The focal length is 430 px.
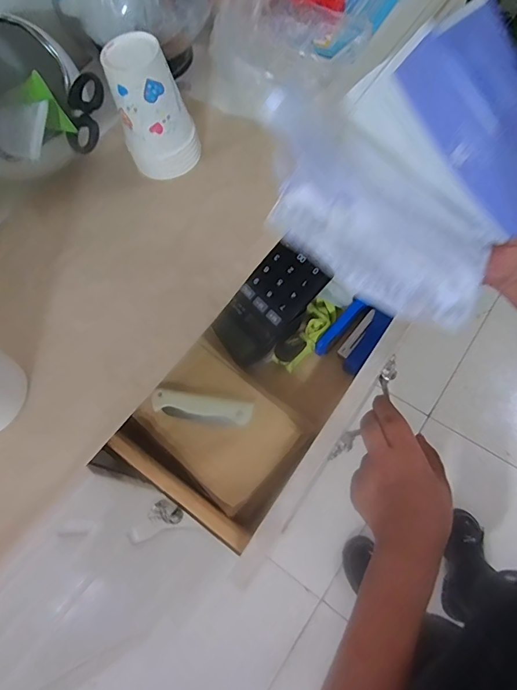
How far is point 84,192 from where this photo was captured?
0.453m

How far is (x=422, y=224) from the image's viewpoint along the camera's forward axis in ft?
0.855

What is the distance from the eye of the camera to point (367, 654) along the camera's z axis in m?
0.310

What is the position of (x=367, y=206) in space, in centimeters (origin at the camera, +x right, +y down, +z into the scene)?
(6.2, -7.8, 24.2)

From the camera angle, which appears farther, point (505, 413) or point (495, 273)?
point (505, 413)

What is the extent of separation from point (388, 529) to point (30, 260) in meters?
0.412

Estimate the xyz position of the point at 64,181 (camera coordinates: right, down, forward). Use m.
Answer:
(-0.209, -0.176, 0.462)

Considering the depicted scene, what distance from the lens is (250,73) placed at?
1.328 feet

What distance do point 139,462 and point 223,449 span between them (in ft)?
0.257

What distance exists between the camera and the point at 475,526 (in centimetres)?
116.0

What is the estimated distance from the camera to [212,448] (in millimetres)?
409

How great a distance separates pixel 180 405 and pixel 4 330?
0.570 feet

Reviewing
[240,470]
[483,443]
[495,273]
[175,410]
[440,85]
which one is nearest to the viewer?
[440,85]

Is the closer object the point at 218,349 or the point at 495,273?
the point at 495,273

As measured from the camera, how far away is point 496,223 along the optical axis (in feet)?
0.854

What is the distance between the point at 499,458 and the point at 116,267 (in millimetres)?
1262

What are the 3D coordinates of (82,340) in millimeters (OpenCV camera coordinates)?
(-158, -4, 383)

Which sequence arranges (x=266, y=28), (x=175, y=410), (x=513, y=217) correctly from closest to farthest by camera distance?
1. (x=513, y=217)
2. (x=175, y=410)
3. (x=266, y=28)

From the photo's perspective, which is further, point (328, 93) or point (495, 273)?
point (328, 93)

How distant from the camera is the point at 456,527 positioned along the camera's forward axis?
1.167 m

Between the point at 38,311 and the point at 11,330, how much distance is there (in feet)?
0.093

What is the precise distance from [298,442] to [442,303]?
207 mm

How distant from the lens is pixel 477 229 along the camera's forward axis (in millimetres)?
268
